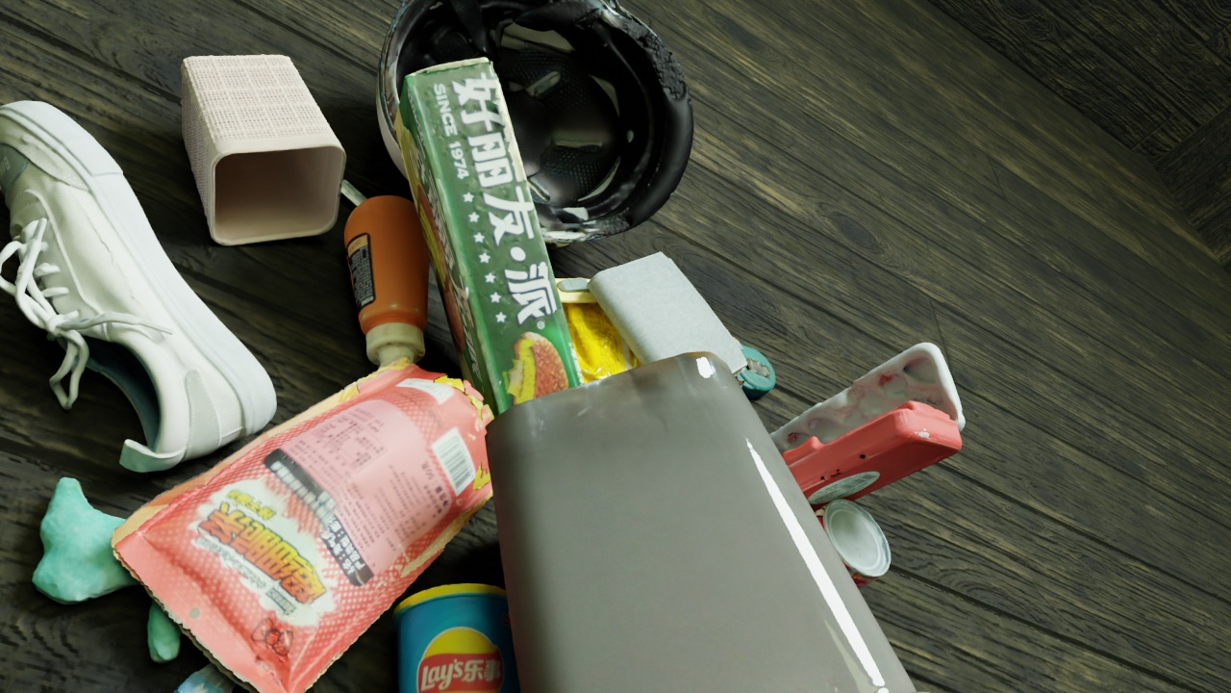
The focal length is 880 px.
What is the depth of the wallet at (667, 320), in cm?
75.8
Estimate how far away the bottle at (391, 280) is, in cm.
65.5
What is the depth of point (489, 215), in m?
0.58
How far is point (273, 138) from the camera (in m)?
0.60
